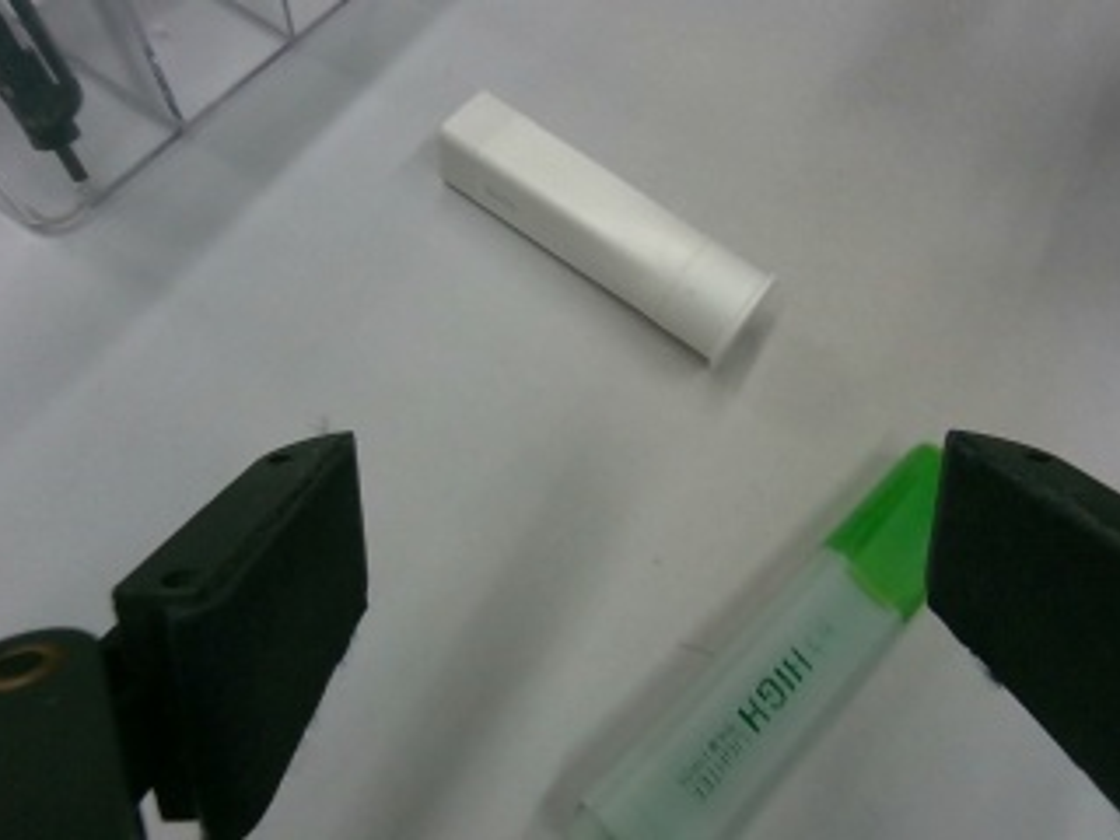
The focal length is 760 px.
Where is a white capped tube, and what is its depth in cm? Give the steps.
Pixel: (600, 218)
Edge pixels: (449, 120), (746, 325)
Size in pixels = √((746 - 449)² + (325 - 120)²) = 361 px
Physical size ≈ 8.8 cm
Depth = focal length × physical size / size in pixels = 760 × 8.8 / 361 = 18.5 cm
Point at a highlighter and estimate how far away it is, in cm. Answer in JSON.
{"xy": [757, 698], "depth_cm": 15.1}
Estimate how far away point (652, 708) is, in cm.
16.1
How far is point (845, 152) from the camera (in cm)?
23.0
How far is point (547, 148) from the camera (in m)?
0.187
